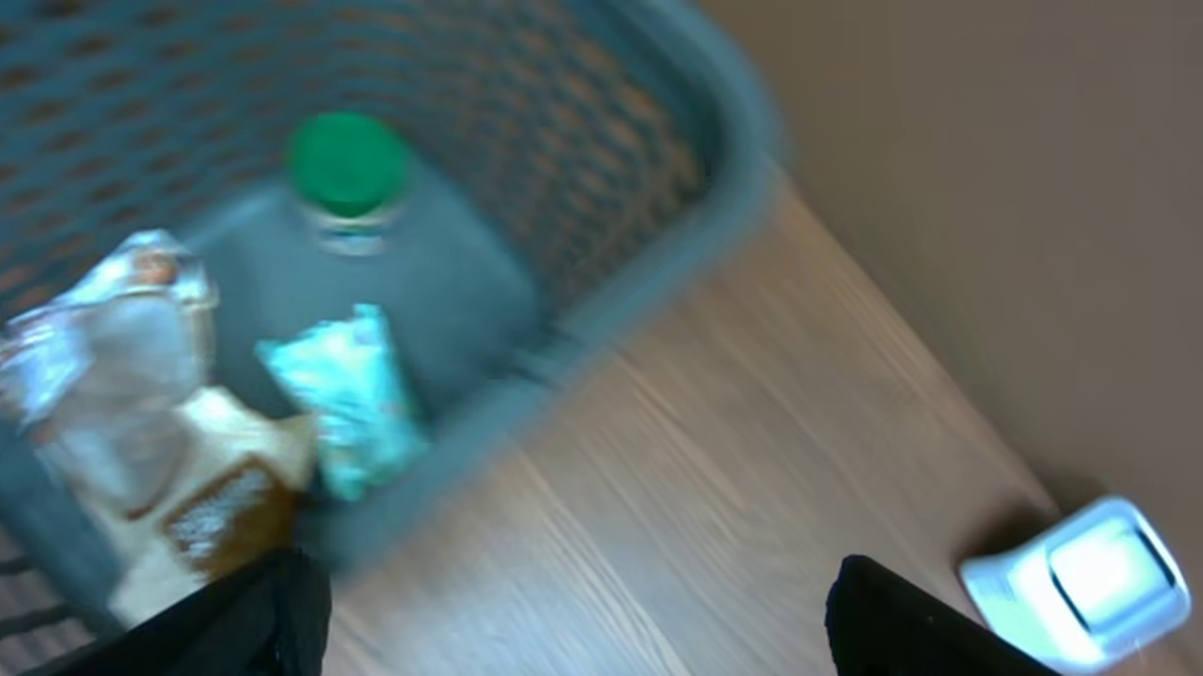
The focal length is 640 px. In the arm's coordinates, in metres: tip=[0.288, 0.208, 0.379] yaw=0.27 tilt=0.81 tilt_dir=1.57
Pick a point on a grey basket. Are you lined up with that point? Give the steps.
Grey basket: at (577, 107)
Where the gripper would land if lowered straight down: (422, 570)
Error right in the picture: about 0.054 m
Error up in the picture: about 0.243 m
Picture right, in the arm's axes = (cos(yaw), sin(yaw)) = (cos(0.27), sin(0.27)) = (0.964, 0.267)
Picture up, in the arm's axes = (-sin(yaw), cos(yaw)) = (-0.267, 0.964)
Move = error right * picture right + error up * picture up = 0.054 * (0.964, 0.267) + 0.243 * (-0.267, 0.964) = (-0.013, 0.249) m
New position = tip + move = (0.288, 0.208) + (-0.013, 0.249) = (0.275, 0.457) m
Length of the move = sqrt((-0.013)^2 + 0.249^2) = 0.249 m
Lined up (within 0.02 m)? 0.249 >= 0.02, so no
